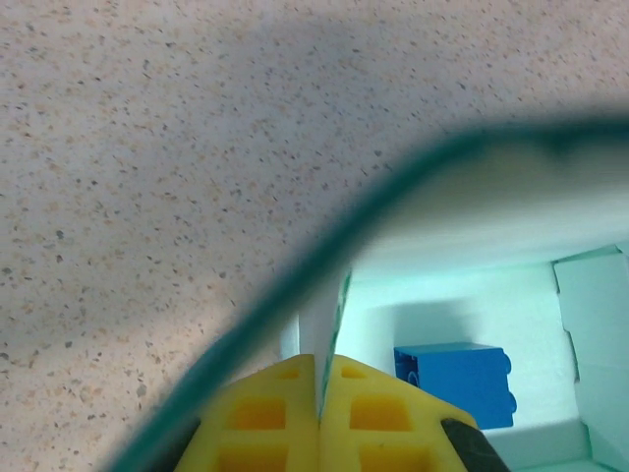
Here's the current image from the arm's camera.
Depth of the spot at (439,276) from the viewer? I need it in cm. The spot at (439,276) sits about 20.2 cm away.
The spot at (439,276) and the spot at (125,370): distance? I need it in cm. My estimate is 16.0 cm.
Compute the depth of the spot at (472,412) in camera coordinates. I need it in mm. Looks like 153 mm.
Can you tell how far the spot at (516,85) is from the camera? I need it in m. 0.250 m or so.
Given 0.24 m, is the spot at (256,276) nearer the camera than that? yes
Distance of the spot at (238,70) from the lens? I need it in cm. Somewhere near 22.0 cm.
